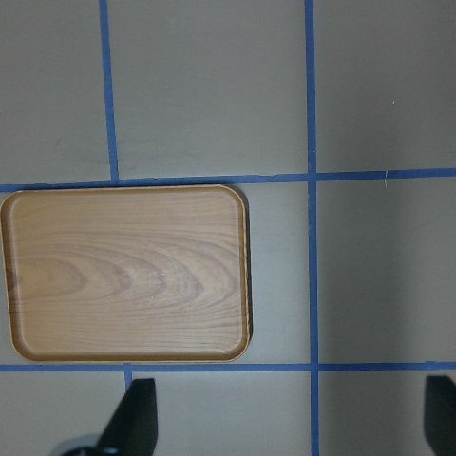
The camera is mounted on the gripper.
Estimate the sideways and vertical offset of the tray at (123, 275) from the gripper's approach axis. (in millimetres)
left: 177 millimetres, then down: 42 millimetres
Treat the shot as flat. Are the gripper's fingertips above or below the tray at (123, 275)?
below
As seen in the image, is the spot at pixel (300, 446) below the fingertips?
yes
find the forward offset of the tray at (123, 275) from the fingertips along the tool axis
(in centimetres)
39.3 centimetres
